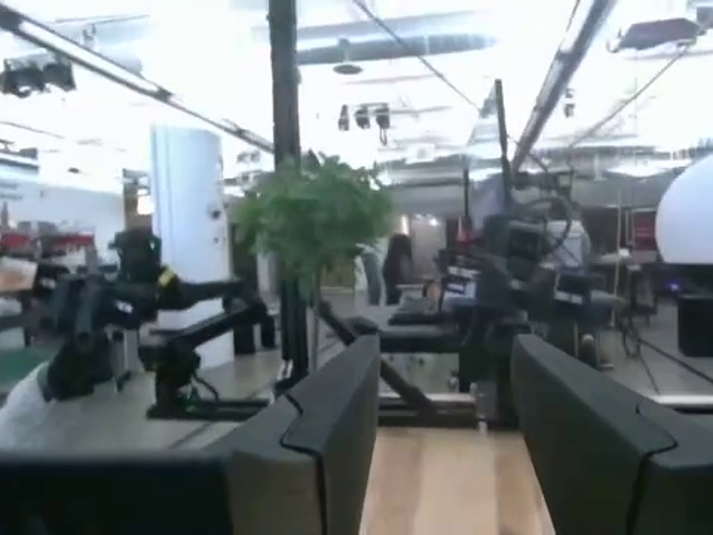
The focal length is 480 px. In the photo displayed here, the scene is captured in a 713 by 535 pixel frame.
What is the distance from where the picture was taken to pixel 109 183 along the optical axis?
4719 millimetres

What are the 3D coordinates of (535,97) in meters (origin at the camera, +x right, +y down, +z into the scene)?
(1.586, -1.505, 4.147)

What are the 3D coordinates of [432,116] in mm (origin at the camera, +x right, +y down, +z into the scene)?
(719, -1400, 4455)

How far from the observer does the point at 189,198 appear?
13.836ft

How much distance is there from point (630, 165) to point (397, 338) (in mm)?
3985

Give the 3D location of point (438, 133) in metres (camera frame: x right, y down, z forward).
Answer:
(0.778, -1.255, 4.475)

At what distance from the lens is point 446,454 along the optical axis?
2.180 feet

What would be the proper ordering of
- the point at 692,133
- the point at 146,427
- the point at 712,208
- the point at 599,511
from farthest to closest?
1. the point at 692,133
2. the point at 146,427
3. the point at 712,208
4. the point at 599,511

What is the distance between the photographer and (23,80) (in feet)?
13.85

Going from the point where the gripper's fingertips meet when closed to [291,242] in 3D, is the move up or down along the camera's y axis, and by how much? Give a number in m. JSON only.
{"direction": "up", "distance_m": 0.051}

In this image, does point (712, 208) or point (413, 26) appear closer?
point (712, 208)

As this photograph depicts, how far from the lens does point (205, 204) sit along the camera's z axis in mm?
4275

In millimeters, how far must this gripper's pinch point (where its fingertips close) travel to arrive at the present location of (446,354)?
1202

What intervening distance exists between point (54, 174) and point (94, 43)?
1.22 meters

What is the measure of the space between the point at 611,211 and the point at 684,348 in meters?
1.41

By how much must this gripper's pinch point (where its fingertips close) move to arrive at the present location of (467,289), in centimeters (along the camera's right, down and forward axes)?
(12.2, 0.8, 50.4)

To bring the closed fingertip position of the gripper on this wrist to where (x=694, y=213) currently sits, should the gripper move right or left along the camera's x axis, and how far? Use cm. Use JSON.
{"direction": "right", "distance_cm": 40.9}

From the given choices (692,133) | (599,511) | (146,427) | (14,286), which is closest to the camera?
(599,511)

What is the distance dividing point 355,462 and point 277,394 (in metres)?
0.63

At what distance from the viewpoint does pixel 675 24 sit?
344.2cm

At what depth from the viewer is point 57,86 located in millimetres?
4226

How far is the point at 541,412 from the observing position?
0.09 metres

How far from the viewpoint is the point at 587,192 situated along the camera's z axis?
4.42 m

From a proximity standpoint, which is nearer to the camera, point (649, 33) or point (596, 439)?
point (596, 439)

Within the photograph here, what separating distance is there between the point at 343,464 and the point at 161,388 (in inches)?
35.17

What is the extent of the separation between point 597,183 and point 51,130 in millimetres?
4976
